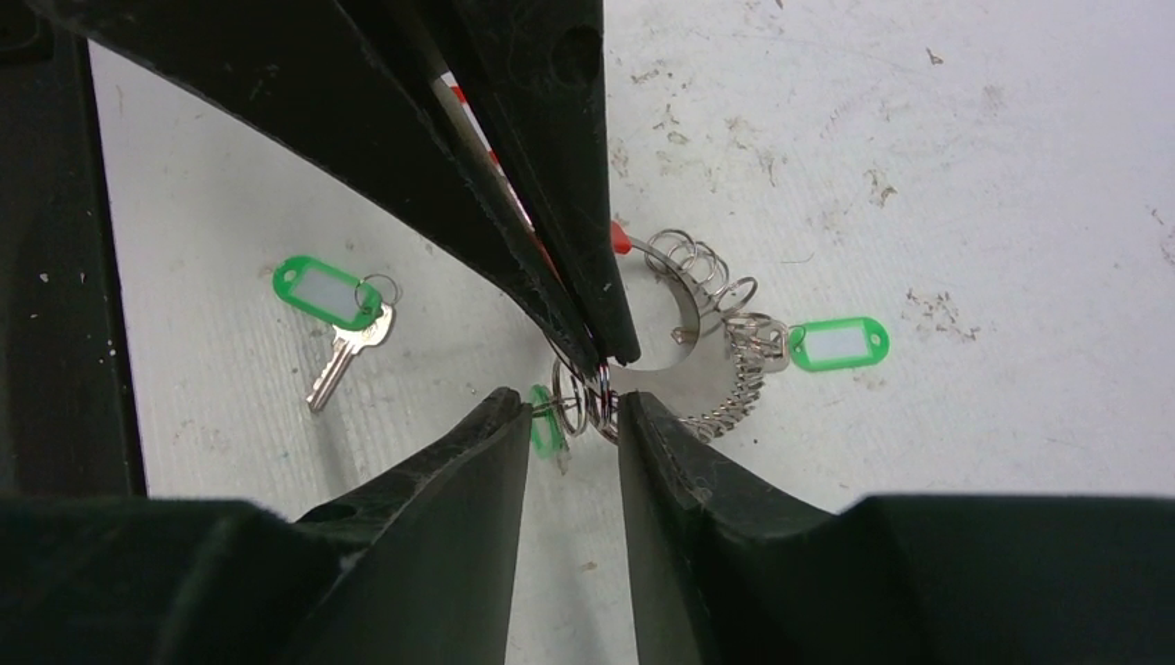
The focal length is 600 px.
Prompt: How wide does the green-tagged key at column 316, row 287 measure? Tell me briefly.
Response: Just about 22 millimetres.

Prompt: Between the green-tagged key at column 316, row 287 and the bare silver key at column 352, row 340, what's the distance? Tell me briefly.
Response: Around 29 millimetres.

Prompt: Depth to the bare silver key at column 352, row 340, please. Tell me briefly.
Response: It's about 254 millimetres away.

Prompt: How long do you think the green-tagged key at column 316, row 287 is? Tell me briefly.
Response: 50 millimetres or so.

